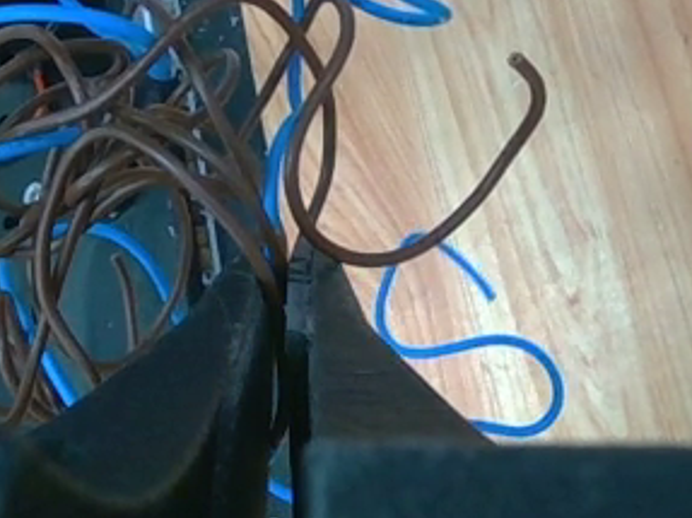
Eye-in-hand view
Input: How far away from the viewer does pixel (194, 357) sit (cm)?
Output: Roughly 9.8cm
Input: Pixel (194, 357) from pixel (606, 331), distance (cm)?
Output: Roughly 18.3cm
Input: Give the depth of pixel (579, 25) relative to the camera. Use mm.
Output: Roughly 281mm
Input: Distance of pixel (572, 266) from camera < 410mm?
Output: Yes
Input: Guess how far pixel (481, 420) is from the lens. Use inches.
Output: Roughly 10.8in
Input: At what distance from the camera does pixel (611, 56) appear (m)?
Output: Roughly 0.274m
